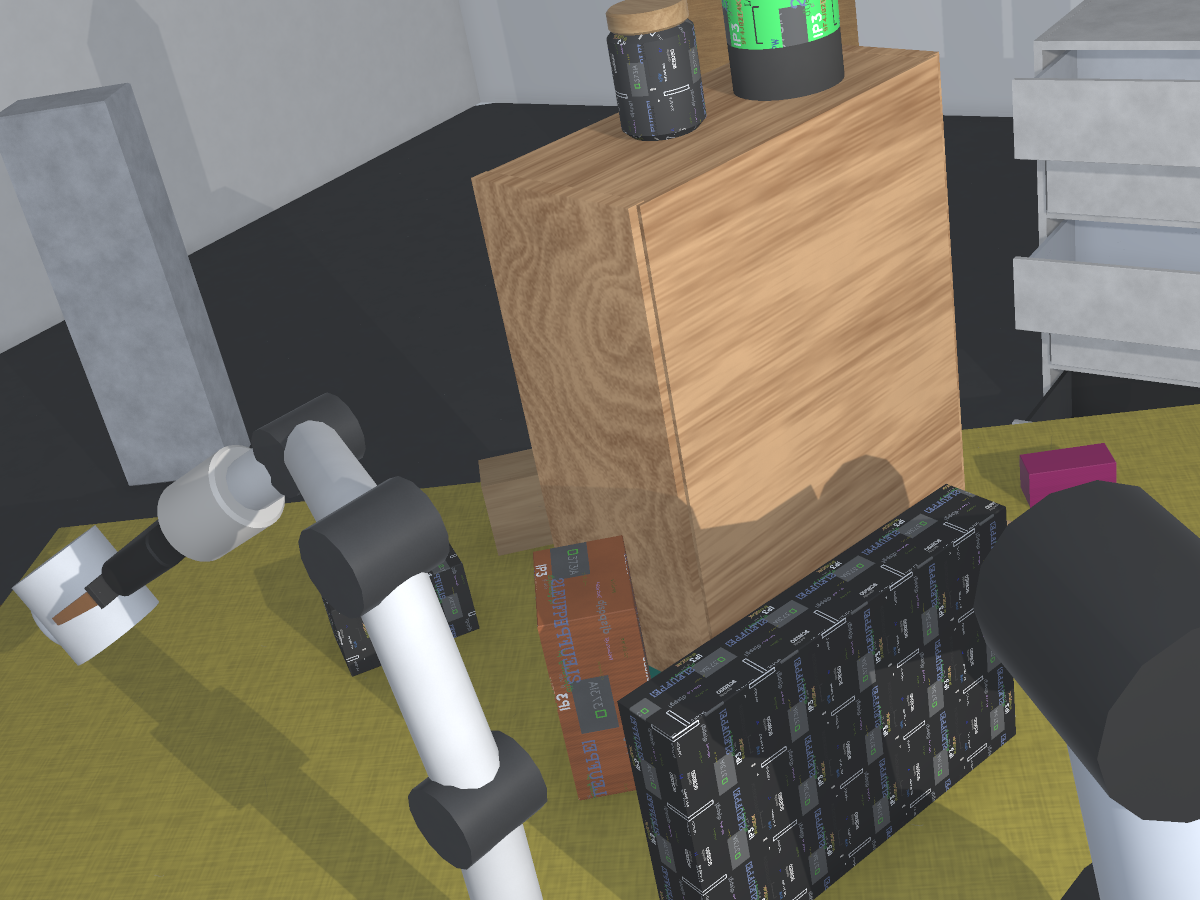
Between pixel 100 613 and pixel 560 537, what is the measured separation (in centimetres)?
37.4

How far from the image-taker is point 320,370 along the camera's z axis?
364.7cm

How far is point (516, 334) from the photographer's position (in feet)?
3.69

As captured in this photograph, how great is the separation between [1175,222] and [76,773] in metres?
1.97

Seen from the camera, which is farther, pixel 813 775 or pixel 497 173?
pixel 497 173

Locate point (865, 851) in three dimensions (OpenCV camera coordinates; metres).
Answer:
(0.180, 0.272, 0.979)

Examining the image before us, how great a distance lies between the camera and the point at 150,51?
4.39 metres

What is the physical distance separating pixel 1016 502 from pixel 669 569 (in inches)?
15.38

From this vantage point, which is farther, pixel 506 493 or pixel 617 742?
pixel 506 493

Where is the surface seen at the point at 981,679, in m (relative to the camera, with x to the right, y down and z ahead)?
(0.266, 0.160, 1.007)

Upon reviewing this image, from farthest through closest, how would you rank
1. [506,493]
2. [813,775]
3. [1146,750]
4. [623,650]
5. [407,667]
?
[506,493]
[623,650]
[813,775]
[407,667]
[1146,750]

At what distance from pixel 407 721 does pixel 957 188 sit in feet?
11.38

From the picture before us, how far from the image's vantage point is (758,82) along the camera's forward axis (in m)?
1.11

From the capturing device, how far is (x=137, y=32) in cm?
434.0

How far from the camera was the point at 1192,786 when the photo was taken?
1.940 feet

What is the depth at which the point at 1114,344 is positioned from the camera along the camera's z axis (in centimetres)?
258.5

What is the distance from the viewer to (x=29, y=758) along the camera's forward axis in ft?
4.09

